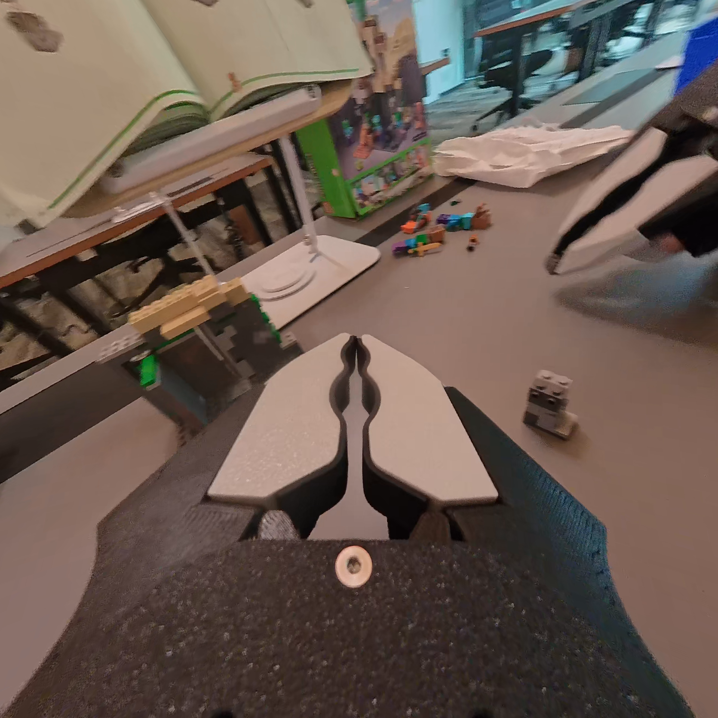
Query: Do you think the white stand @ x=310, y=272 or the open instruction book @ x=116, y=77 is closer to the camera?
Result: The open instruction book.
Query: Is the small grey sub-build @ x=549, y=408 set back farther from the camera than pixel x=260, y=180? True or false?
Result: False.
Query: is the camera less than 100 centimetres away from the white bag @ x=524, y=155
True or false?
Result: True.
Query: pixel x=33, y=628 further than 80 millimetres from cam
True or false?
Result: True.
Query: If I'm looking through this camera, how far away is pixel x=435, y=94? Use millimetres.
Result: 4931 millimetres.
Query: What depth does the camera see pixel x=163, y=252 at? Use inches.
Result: 76.5 inches.
